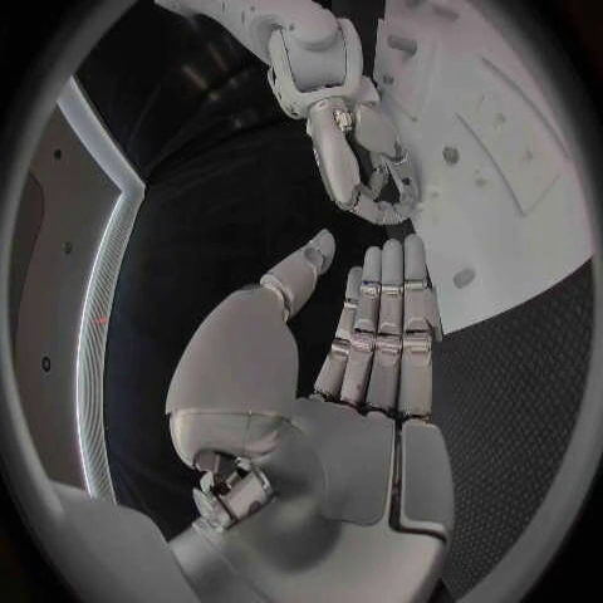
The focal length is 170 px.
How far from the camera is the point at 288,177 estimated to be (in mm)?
911

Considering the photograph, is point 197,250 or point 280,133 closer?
point 197,250

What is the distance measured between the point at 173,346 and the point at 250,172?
944mm

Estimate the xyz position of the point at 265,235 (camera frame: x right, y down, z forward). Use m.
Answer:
(-0.187, -0.253, 0.782)

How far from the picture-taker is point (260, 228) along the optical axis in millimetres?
801

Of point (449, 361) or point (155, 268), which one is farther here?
point (155, 268)

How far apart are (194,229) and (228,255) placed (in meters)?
0.356

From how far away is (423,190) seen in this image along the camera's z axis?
0.178m

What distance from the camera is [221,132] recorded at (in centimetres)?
109.3

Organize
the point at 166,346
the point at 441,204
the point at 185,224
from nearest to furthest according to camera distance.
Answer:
the point at 441,204
the point at 166,346
the point at 185,224

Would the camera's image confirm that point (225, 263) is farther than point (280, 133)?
No

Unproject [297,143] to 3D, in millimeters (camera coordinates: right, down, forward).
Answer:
(-56, -924, 1047)

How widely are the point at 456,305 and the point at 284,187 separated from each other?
93.7 centimetres

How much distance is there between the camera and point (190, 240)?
84.5 centimetres

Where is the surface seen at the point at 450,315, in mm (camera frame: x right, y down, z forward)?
(200, 16, 183)

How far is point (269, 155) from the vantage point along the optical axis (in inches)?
40.30

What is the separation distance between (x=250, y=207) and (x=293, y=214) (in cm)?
25.4

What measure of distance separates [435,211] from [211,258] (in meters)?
0.890

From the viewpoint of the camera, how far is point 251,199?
2.894 ft

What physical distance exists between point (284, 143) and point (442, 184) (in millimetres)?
1273

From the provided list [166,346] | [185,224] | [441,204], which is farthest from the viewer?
[185,224]

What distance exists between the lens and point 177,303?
72.2cm

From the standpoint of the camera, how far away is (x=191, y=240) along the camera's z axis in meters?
0.844
